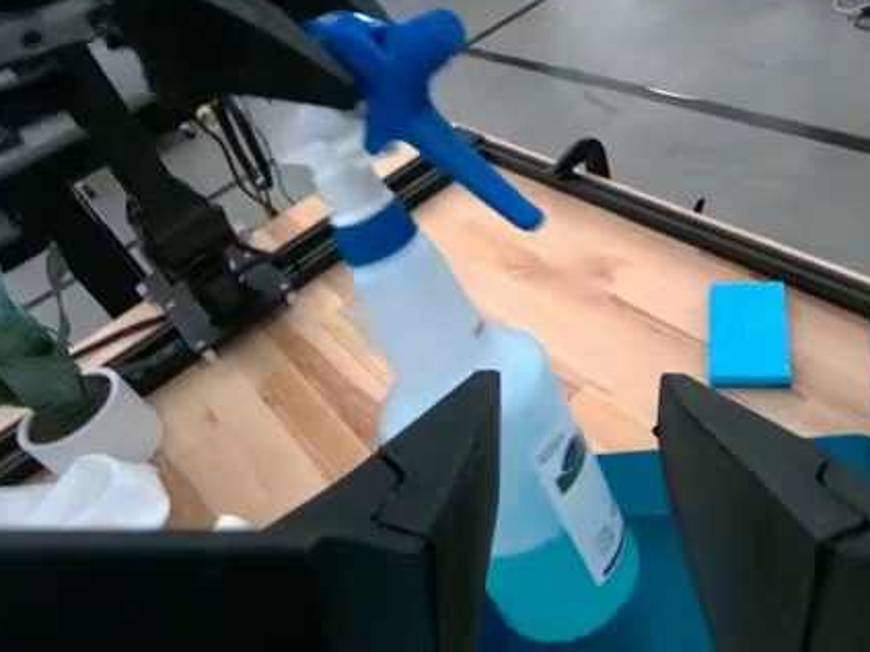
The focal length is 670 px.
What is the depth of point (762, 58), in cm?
270.1
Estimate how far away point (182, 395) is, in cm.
70.1
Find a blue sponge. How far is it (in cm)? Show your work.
Position in the image: (749, 352)
Edges: (710, 334), (786, 334)
Size in pixels = 786 - 710 = 76 px
Physical size ≈ 6.0 cm
Distance = focal length · physical size / size in pixels = 670 · 6.0 / 76 = 52.9 cm
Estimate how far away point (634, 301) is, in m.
0.636
